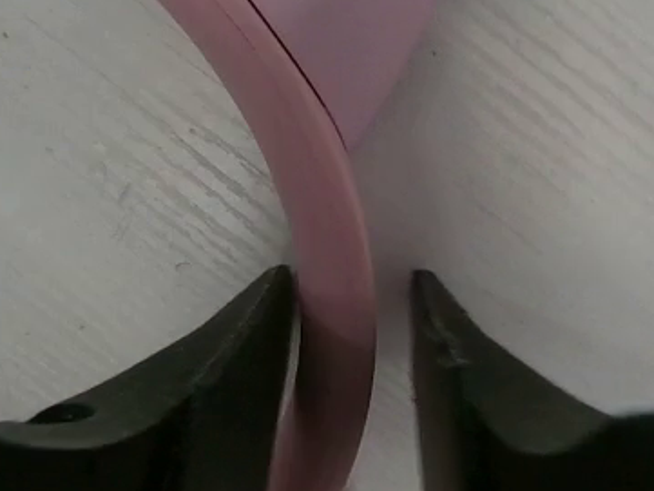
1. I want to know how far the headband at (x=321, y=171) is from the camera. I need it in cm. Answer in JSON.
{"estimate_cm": 12.3}
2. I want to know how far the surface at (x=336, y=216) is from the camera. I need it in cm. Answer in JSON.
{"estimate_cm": 12.5}
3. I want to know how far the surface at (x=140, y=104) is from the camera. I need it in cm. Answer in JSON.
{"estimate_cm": 13.9}
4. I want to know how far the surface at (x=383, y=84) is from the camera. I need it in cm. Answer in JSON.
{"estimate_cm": 12.3}
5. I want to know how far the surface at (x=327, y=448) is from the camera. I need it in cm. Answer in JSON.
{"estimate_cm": 13.5}
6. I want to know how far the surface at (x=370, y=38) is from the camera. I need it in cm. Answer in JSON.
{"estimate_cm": 11.9}
